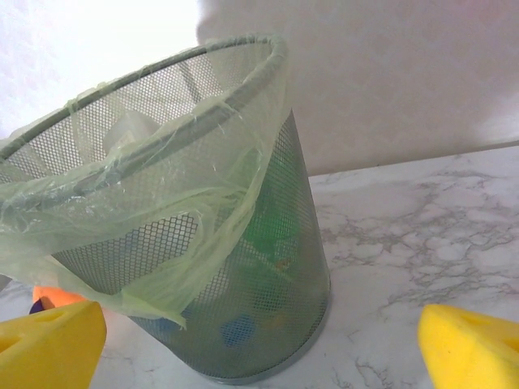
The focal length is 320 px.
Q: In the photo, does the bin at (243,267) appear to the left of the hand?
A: Yes
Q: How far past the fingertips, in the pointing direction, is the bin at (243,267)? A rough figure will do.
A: 13 cm
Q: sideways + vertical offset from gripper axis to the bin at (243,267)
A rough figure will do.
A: 1 cm left; 8 cm down
